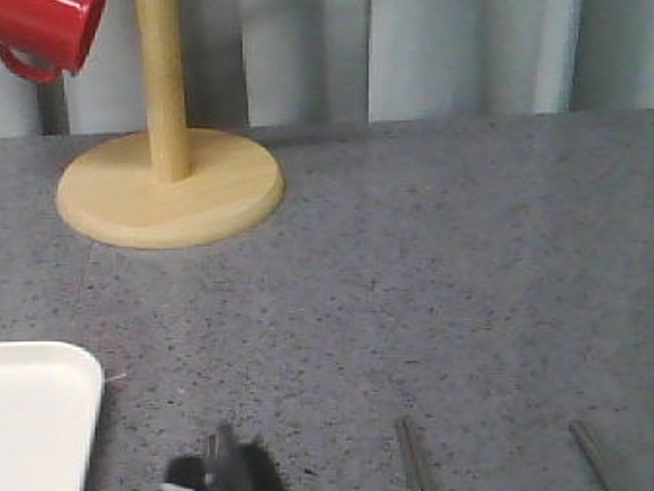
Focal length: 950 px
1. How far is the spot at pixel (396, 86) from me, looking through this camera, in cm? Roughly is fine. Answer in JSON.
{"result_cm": 71}
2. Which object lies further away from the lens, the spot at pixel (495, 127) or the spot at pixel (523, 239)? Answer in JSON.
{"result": "spot at pixel (495, 127)"}
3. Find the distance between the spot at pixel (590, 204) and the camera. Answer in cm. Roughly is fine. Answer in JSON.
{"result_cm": 61}
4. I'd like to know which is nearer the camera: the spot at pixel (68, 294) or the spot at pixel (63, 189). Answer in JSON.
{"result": "spot at pixel (68, 294)"}
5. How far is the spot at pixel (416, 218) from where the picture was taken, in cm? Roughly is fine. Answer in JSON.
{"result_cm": 60}
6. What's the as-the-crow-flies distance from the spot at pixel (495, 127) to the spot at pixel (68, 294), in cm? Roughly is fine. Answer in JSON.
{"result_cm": 34}
